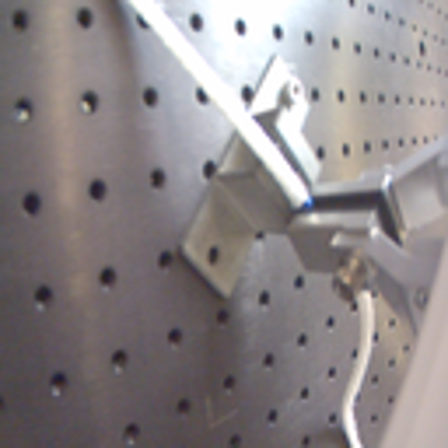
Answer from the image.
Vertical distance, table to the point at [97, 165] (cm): 0.0
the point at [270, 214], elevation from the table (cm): 2.1
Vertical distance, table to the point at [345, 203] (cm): 5.6
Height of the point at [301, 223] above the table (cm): 4.3
